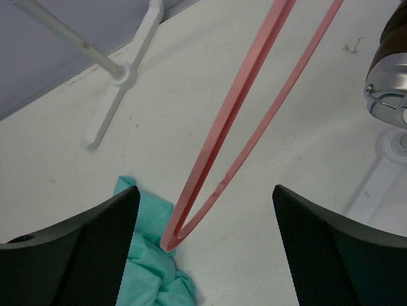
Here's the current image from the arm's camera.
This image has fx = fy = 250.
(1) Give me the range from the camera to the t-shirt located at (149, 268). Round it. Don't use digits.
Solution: seventeen inches
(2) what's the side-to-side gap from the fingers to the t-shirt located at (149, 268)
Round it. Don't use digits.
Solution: left four inches
